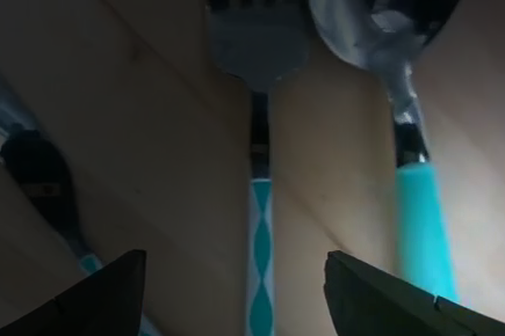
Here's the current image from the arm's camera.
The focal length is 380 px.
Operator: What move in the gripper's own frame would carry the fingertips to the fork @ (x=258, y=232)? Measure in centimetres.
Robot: right 0.7 centimetres, up 0.2 centimetres and forward 2.5 centimetres
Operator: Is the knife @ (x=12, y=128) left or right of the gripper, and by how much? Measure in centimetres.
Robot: left 7.6 centimetres
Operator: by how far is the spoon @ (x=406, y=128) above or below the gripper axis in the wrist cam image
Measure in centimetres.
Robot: up 3.9 centimetres
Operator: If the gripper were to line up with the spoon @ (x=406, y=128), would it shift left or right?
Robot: right
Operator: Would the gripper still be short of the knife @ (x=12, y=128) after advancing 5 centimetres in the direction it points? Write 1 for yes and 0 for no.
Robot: 0
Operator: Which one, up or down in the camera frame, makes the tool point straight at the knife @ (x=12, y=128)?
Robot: up
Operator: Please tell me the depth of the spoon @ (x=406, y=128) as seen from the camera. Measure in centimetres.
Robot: about 11.5 centimetres
